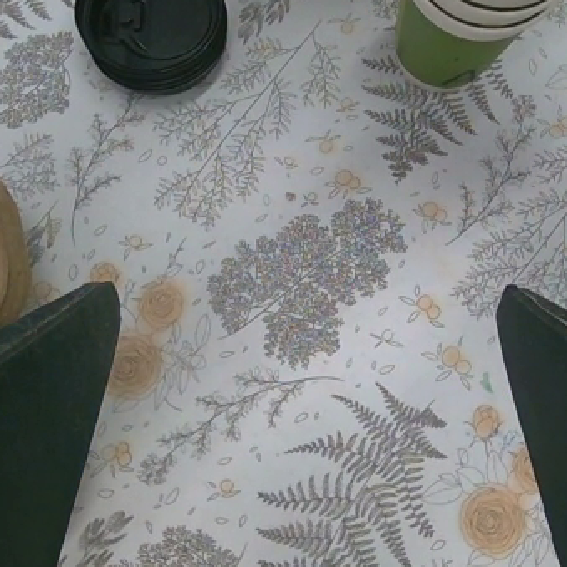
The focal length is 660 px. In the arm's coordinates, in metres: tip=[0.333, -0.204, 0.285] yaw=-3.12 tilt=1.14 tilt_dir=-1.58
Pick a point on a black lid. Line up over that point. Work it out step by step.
Black lid: pixel (151, 10)
Going straight down, the gripper lands at: (284, 363)
Error right in the picture ≈ -0.089 m
Error up in the picture ≈ 0.219 m
Picture right, in the arm's axes = (cos(yaw), sin(yaw)) = (cos(-3.12), sin(-3.12)) = (-1.000, -0.022)
Picture up, in the arm's axes = (-sin(yaw), cos(yaw)) = (0.022, -1.000)
Move = error right × picture right + error up × picture up = -0.089 × (-1.000, -0.022) + 0.219 × (0.022, -1.000) = (0.094, -0.217) m
Goal = tip + move = (0.333, -0.204) + (0.094, -0.217) = (0.427, -0.421) m
Distance to move = √(0.094² + (-0.217)²) = 0.236 m
Already lined up (within 0.02 m)? 0.236 ≥ 0.02, so no
